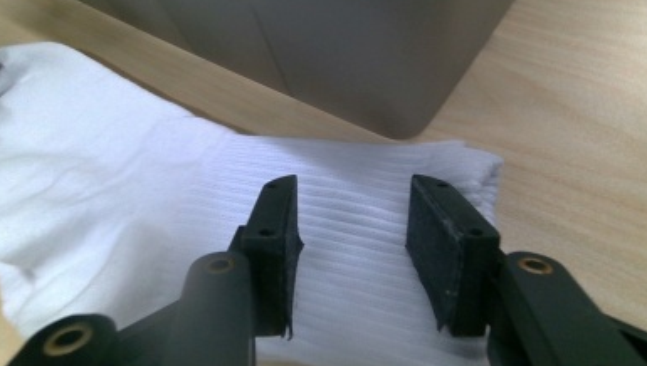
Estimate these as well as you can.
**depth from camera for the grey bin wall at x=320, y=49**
Somewhere near 111 millimeters.

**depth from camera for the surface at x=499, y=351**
Somewhere near 67 millimeters.

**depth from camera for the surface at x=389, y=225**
Somewhere near 118 millimeters.

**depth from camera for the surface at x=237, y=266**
Somewhere near 68 millimeters.

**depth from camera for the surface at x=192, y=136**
Somewhere near 153 millimeters.

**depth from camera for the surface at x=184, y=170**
Somewhere near 146 millimeters.

